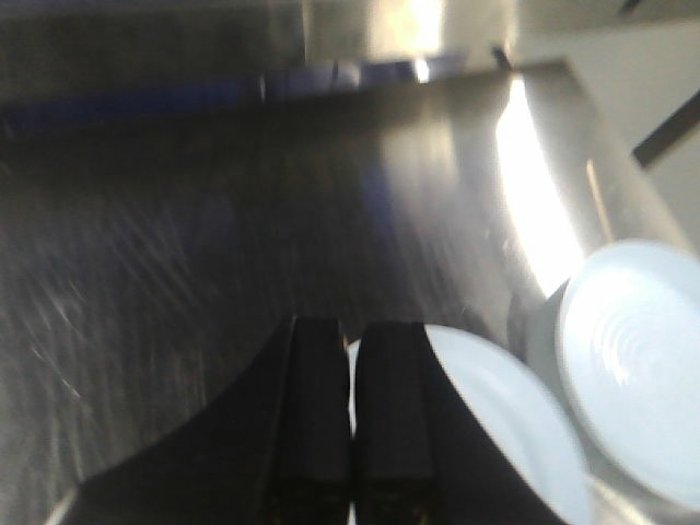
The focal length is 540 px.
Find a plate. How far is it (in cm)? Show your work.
Pixel: (628, 330)
Opposite edges: (628, 242), (628, 473)
Apparent size = 473 − 242 = 231 px
Actual size ≈ 16.5 cm
Depth = focal length × actual size ÷ apparent size = 540 × 16.5 ÷ 231 = 38.6 cm
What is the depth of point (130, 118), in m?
0.38
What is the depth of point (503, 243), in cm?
39.9
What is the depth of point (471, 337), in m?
0.35
